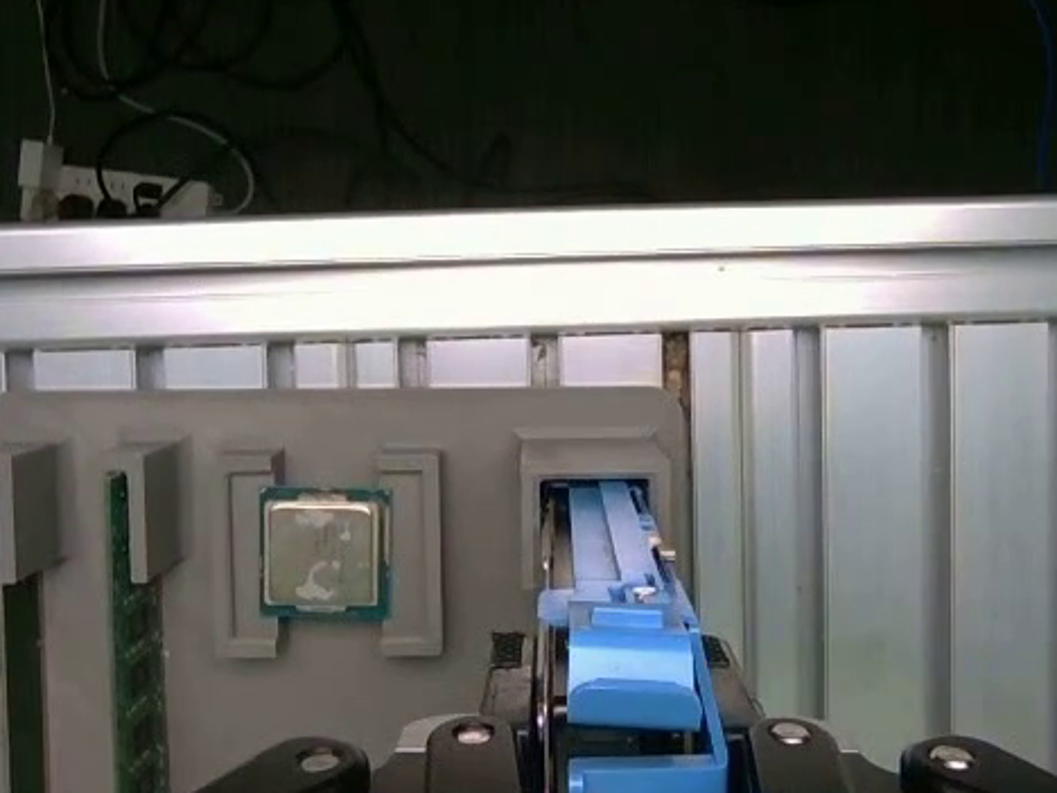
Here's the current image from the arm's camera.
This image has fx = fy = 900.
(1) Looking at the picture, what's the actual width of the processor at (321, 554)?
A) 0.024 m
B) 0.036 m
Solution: B
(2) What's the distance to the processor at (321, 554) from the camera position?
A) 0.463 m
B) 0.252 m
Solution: B
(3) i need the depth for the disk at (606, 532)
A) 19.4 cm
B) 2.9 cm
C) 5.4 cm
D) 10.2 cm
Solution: A
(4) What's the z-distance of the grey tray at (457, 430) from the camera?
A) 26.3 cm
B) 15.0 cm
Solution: A
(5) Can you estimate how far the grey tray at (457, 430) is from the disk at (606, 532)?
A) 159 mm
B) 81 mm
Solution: B
